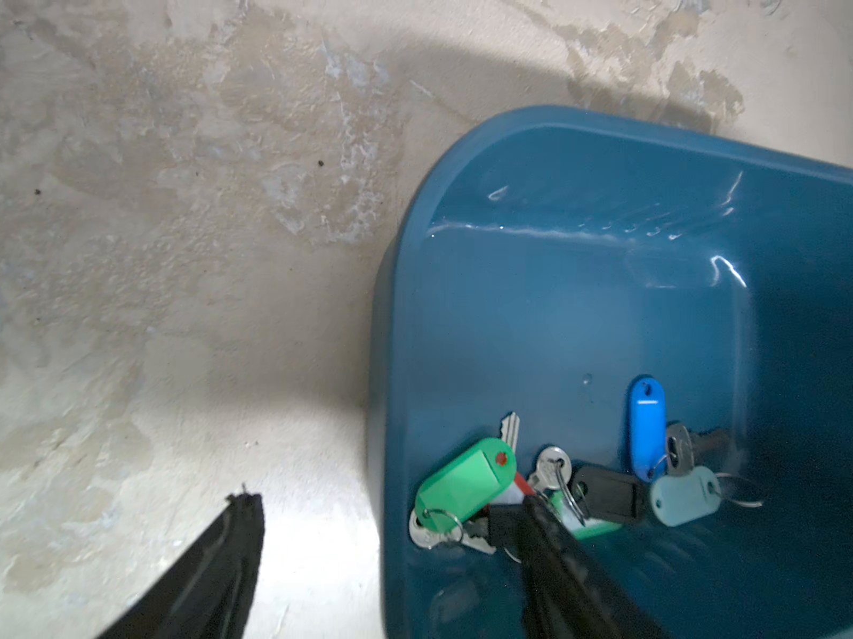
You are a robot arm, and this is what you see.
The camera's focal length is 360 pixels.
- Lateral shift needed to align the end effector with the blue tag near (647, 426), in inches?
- Right: 5.0 inches
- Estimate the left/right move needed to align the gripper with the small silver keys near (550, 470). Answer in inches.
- Right: 2.9 inches
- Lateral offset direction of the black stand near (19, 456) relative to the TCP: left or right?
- I don't see a black stand.
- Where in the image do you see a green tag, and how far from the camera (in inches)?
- (465, 481), 5.9 inches
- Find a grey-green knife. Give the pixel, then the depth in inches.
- I can't see the grey-green knife here.
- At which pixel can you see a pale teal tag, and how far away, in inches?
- (684, 495), 7.2 inches
